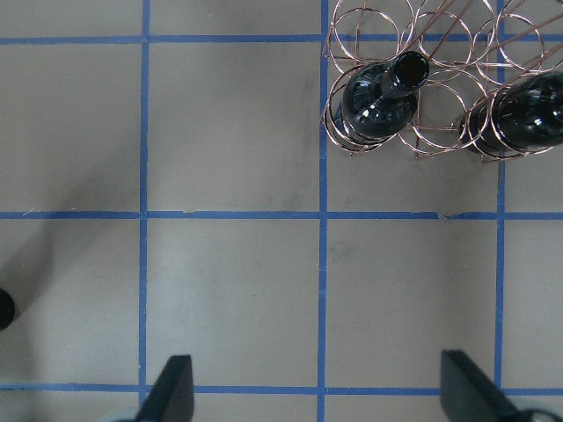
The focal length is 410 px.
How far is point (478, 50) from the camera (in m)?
0.544
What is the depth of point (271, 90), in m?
0.548
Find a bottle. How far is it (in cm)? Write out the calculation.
Location: (378, 105)
Endpoints: (350, 80), (416, 104)
Size in the image = √((416 - 350)² + (104 - 80)²) = 70 px
Physical size ≈ 6.5 cm
Distance = focal length · physical size / size in the image = 410 · 6.5 / 70 = 38.1 cm
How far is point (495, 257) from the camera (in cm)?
54.5
